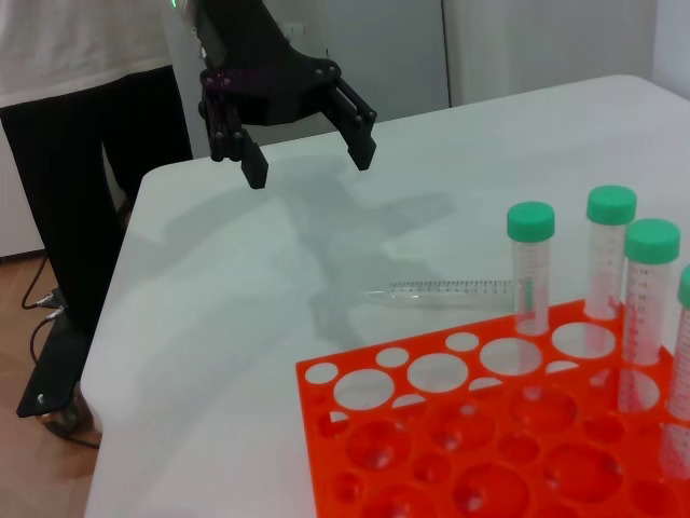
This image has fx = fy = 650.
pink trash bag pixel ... pink trash bag not visible
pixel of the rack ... (x=431, y=433)
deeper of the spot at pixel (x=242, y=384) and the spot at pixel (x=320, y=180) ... spot at pixel (x=320, y=180)
